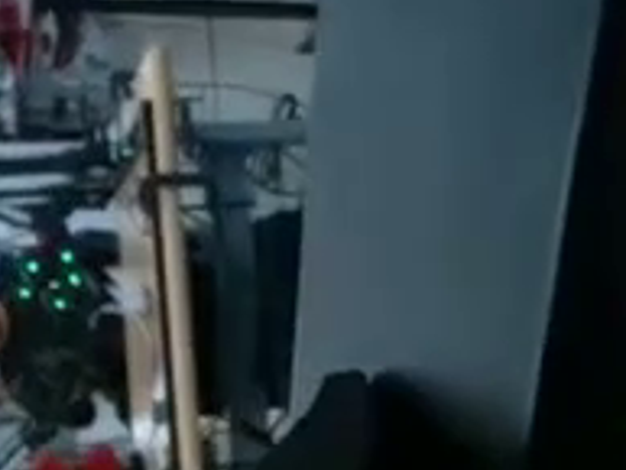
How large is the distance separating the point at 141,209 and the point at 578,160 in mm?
2343

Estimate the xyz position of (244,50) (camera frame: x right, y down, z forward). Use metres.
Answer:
(-0.192, -0.542, 3.130)

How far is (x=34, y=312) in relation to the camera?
285.6 centimetres

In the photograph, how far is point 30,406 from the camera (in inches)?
113.77

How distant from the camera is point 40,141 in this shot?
9.334 feet

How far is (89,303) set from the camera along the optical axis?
286.8cm

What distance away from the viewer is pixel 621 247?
0.078 metres

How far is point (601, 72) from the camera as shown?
7.6cm

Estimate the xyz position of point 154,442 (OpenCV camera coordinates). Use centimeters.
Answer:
(-36.6, 48.7, 248.4)

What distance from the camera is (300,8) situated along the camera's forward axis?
118.13 inches

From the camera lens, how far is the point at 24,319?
2859 mm

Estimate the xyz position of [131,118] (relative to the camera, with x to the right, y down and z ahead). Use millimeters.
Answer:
(-411, -267, 2463)

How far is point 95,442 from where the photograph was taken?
117.63 inches
